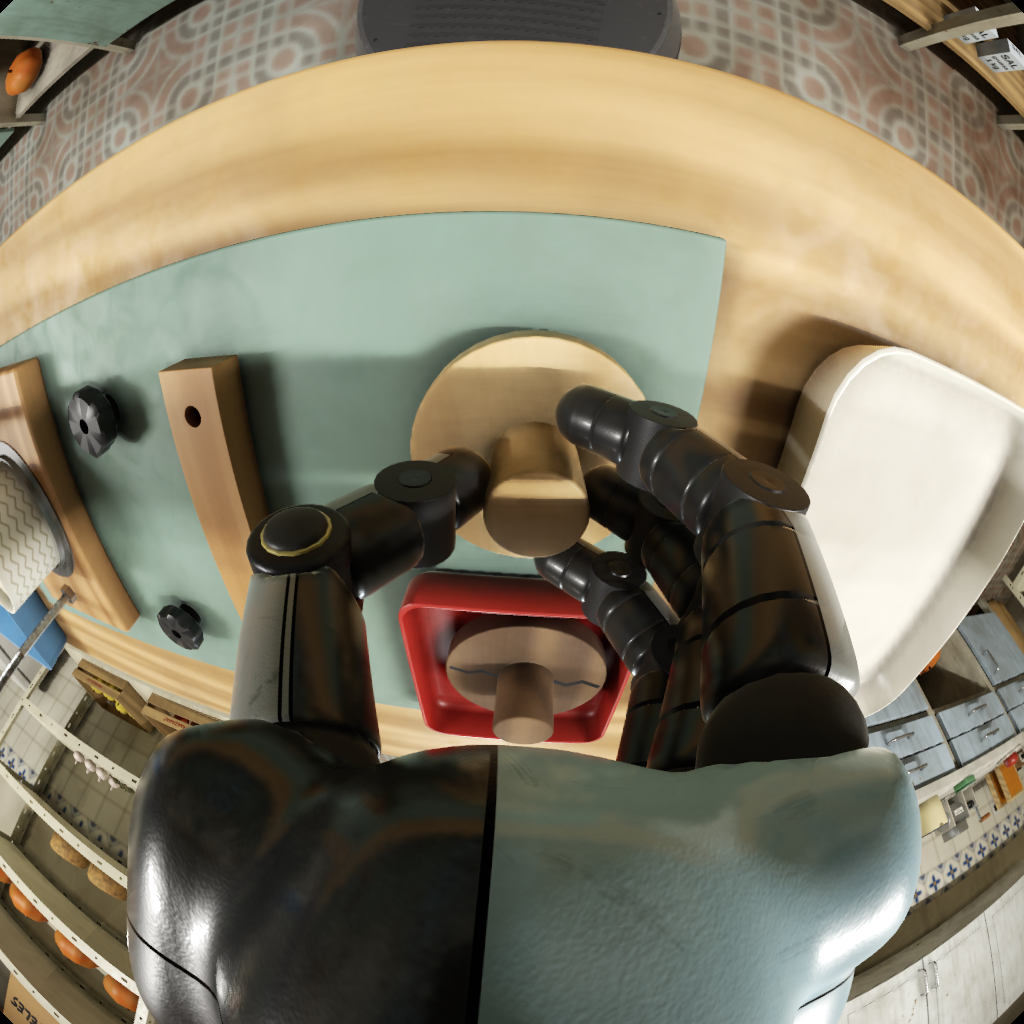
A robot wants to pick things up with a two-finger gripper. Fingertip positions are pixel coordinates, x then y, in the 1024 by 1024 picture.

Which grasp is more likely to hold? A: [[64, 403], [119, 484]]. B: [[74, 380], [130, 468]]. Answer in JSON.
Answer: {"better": "B", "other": "misses"}

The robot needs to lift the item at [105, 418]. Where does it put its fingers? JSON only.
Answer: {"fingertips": [[88, 368], [125, 457]]}

